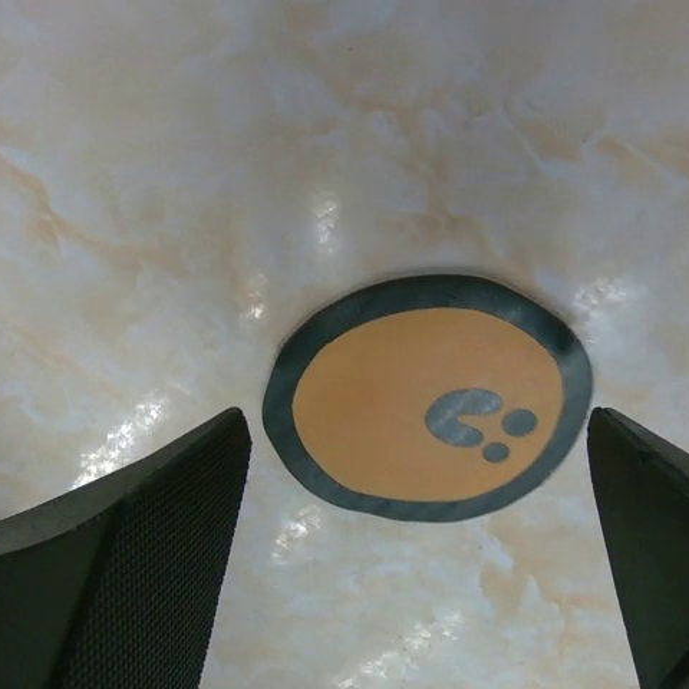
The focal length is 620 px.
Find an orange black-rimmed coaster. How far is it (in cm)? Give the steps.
Position in the image: (431, 383)
Opposite edges: (264, 398), (590, 398)
Span in pixels = 590 − 264 = 326 px
Actual span ≈ 9.2 cm
Distance = focal length × actual span / span in pixels = 620 × 9.2 / 326 = 17.5 cm
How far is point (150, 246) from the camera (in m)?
0.153
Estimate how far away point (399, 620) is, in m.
0.223
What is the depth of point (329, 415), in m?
0.177
